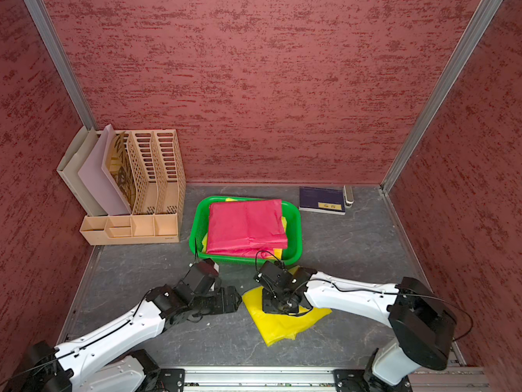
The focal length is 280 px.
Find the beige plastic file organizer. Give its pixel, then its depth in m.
(154, 217), 1.005 m
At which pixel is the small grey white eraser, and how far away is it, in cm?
(347, 203), 114.3 cm
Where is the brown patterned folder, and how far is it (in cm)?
(120, 164), 101.4 cm
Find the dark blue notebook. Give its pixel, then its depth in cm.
(318, 200), 116.0 cm
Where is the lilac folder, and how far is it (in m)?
(95, 175), 0.919 m
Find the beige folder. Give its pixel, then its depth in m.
(68, 169), 0.855 m
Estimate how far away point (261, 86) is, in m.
0.920
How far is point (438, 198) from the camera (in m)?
0.959
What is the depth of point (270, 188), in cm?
122.6
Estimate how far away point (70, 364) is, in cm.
42.6
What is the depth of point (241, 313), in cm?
87.9
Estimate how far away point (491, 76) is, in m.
0.756
